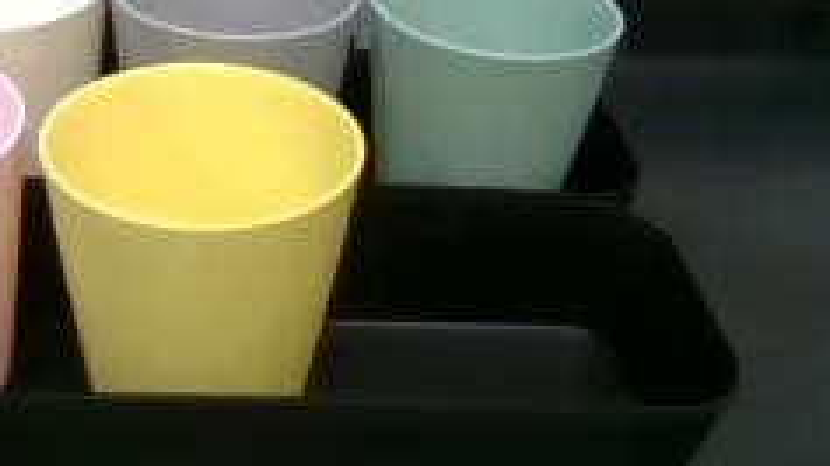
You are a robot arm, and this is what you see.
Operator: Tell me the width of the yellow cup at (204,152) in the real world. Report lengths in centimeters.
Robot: 6.4 centimeters
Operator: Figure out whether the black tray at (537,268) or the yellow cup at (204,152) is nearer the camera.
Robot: The yellow cup
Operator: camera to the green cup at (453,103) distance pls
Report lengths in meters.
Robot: 0.339 meters
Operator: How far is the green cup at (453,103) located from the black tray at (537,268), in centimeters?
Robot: 5.6 centimeters
